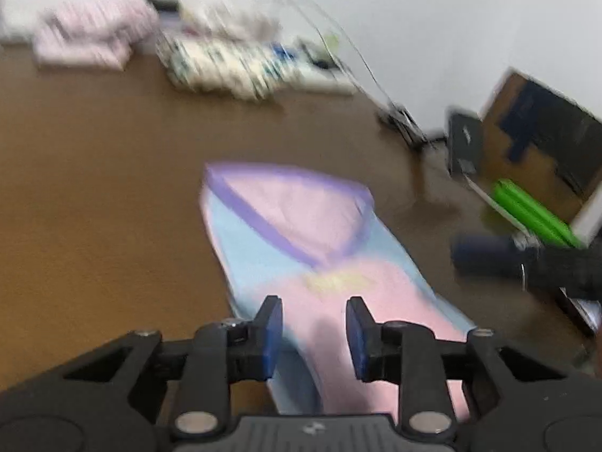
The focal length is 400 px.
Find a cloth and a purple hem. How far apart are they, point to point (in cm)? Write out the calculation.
Cloth: pixel (96, 33), depth ~ 48.2 cm
Purple hem: pixel (215, 171), depth ~ 34.1 cm
Gap across the image ~ 32.8 cm
Depth gap = 48.2 - 34.1 = 14.1 cm
Total distance = sqrt(gap across the image**2 + depth gap**2) = sqrt(32.8**2 + 14.1**2) = 35.7 cm
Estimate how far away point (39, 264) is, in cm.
19.7
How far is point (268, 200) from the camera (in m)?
0.327
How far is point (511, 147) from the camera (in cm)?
90.4
